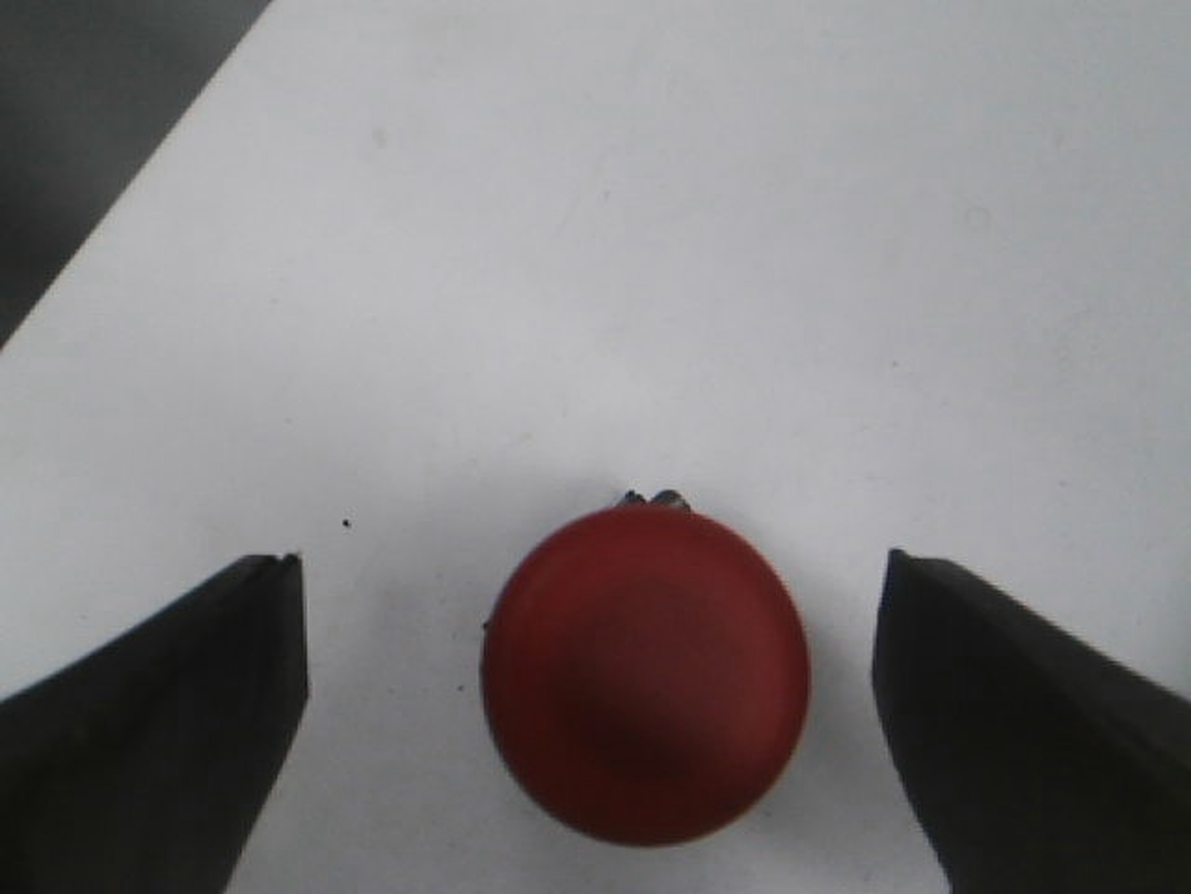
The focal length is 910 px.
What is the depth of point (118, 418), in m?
0.18
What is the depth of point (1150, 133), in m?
0.20
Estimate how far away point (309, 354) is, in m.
0.18
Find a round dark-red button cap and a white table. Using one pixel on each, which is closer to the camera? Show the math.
Round dark-red button cap: at (646, 677), depth ≈ 10.5 cm
White table: at (745, 224), depth ≈ 19.3 cm
Depths: 10.5 < 19.3
Closer to the camera: round dark-red button cap
